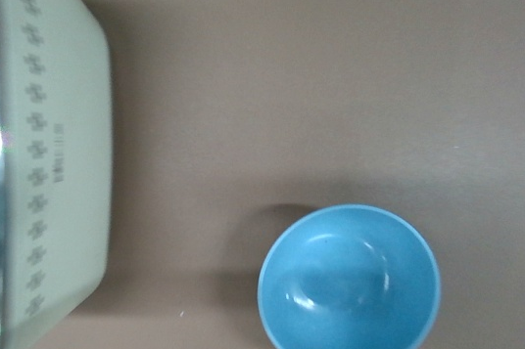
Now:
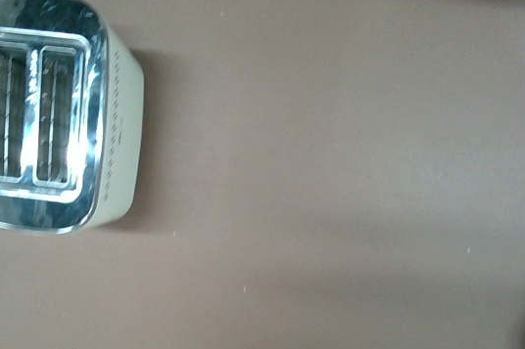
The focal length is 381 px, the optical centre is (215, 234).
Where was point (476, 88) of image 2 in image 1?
out of view
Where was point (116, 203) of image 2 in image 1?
[68, 296]
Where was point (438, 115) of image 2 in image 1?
out of view
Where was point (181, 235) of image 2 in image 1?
[196, 315]
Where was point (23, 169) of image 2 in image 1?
out of view
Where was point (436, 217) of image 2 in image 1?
out of view
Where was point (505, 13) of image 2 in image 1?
out of view
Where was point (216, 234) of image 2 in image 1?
[256, 309]
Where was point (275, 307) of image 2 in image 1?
out of view
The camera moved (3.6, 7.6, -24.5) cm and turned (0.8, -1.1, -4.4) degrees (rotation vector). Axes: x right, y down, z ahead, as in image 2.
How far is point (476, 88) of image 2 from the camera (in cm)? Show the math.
Match in image 1: out of view, so can't triangulate
Depth ≈ 54.1 cm
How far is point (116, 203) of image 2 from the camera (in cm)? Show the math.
Match in image 1: (68, 296)
Lens distortion: small
Without the rotation = (68, 296) rotated by (-0.8, 1.1, 4.4) degrees = (72, 290)
Disparity in y = 290 - 203 = 87 px
Pixels from centre = 290 - 234 = 56 px
Depth = (focal length × move down - pixels from centre × move ahead) / disparity = (381 × 7.6 - 56 × (-24.5)) / 87 = (2895.6 - (-1372)) / 87 = 4267.6 / 87 = 49.1 cm
